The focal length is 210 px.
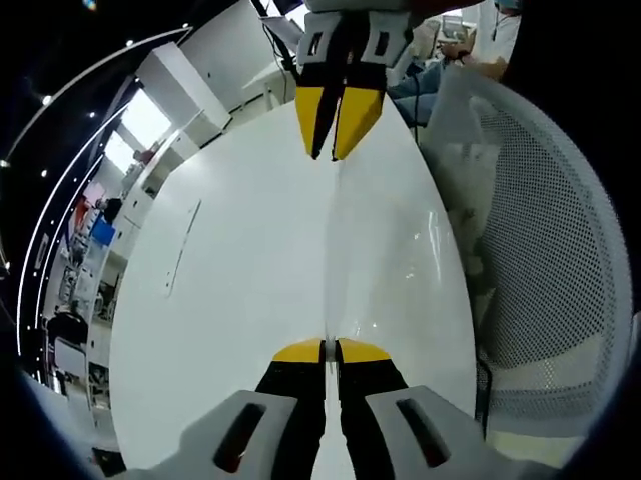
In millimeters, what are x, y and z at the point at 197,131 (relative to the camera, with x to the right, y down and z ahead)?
(-2461, -2092, 3086)

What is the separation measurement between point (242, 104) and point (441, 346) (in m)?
5.285

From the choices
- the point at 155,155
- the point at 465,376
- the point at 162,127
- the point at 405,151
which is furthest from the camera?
the point at 162,127

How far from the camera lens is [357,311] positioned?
24.0 centimetres

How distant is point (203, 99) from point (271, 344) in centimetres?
453.0

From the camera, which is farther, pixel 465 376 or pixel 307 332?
pixel 307 332

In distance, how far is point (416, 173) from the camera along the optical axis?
0.306 meters

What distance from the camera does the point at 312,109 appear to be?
12.1 cm

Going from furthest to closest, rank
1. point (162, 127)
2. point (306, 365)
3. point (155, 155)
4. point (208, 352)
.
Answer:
point (162, 127), point (155, 155), point (208, 352), point (306, 365)

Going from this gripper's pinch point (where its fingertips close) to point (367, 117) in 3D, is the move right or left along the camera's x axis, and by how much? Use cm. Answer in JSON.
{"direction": "right", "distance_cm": 2.7}

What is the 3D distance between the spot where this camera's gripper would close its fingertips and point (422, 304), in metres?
0.144

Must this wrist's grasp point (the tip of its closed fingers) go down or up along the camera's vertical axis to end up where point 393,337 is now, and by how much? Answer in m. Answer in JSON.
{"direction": "down", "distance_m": 0.056}

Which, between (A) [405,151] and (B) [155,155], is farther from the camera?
(B) [155,155]

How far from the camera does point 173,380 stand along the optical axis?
277 mm

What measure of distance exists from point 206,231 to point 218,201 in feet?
0.308

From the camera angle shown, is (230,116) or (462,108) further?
(230,116)

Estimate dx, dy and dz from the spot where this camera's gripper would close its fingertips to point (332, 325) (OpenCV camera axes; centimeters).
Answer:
(0.9, 5.1, 11.8)

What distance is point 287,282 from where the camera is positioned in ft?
0.973

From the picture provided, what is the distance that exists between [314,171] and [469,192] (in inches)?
11.06

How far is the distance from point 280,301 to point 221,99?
5294mm

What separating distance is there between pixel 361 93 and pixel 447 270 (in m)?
0.208

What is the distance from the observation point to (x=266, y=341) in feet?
0.856

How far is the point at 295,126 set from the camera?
0.552 m

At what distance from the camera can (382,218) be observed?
290mm

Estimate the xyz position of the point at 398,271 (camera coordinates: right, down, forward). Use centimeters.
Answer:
(8.6, 3.7, 24.5)

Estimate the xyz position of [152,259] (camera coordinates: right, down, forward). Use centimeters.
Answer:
(-59.2, 6.2, 53.8)

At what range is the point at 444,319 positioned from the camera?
19.6 centimetres
